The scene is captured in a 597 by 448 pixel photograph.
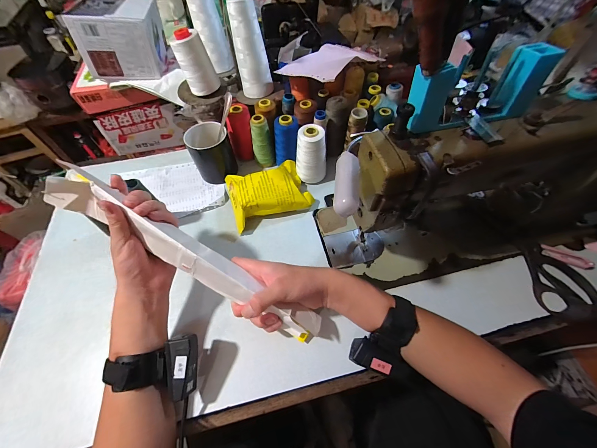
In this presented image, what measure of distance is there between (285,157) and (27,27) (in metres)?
1.992

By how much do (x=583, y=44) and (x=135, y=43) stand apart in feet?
3.261

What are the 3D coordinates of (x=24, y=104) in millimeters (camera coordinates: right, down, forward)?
(-1395, -609, 1278)

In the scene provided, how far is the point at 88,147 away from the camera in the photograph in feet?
5.033

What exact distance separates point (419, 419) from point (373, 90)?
2.161ft

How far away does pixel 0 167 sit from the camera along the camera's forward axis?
1.410 m

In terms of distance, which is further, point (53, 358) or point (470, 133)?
point (53, 358)

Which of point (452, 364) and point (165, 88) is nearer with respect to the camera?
point (452, 364)

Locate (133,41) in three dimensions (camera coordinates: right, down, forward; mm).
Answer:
(-428, -475, 654)

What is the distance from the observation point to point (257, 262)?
338 mm

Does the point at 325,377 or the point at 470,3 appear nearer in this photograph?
the point at 325,377

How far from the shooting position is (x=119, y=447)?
259 millimetres

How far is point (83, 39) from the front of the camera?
2.036 ft

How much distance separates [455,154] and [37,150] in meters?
2.126

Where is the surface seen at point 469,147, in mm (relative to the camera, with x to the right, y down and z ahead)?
(174, -78, 256)

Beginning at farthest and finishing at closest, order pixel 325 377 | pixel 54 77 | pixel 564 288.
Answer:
pixel 54 77
pixel 564 288
pixel 325 377

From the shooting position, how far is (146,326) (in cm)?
30.3

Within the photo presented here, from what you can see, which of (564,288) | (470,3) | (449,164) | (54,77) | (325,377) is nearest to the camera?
(449,164)

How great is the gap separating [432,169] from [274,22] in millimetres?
647

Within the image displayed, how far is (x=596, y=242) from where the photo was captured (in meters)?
0.419

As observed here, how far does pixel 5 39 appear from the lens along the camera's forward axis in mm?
1291

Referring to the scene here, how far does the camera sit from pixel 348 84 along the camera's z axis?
55.5 cm

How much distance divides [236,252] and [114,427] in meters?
0.255
